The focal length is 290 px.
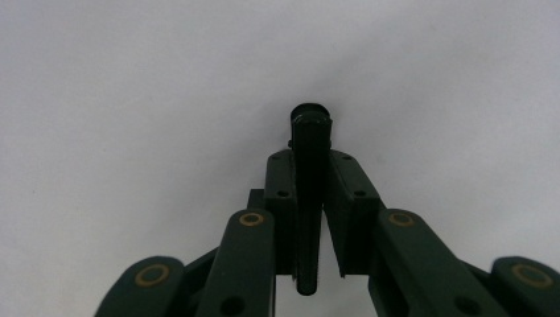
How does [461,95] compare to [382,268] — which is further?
[461,95]

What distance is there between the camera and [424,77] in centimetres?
9.8

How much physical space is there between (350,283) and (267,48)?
100 mm

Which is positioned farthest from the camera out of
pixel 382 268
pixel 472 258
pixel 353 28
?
pixel 472 258

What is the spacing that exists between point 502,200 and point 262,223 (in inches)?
3.92

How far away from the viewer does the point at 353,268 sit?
0.08 meters

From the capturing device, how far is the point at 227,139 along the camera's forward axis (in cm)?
10.5

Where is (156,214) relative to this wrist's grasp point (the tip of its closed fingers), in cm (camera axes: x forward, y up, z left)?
(0.0, -1.5, 5.9)

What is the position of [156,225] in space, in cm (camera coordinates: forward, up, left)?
(11.5, -2.7, 5.0)

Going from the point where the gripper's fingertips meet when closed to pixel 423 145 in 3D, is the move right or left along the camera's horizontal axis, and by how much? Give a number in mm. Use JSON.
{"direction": "right", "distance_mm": 43}

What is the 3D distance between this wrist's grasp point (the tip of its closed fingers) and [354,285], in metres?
0.05

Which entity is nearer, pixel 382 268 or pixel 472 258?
pixel 382 268

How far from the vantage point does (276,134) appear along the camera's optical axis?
103 millimetres

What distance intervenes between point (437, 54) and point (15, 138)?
0.15 meters

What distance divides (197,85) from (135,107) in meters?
0.02

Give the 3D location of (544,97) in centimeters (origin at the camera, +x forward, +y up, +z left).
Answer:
(9.9, 2.2, -9.2)

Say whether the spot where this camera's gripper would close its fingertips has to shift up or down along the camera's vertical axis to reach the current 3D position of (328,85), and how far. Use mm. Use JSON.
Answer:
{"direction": "up", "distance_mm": 33}

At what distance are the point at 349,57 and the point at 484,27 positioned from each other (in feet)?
0.15

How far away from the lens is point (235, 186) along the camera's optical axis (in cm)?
11.0

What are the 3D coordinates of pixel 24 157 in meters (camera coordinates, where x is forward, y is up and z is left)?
(0.108, 0.000, 0.097)

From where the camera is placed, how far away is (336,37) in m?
0.10

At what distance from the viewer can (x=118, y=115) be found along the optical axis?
0.339 ft

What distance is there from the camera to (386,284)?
7.0cm

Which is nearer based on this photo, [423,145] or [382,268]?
[382,268]

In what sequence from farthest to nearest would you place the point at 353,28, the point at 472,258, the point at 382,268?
1. the point at 472,258
2. the point at 353,28
3. the point at 382,268

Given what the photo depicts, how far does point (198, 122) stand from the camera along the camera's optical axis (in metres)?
0.10

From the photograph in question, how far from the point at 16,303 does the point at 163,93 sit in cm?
11.8
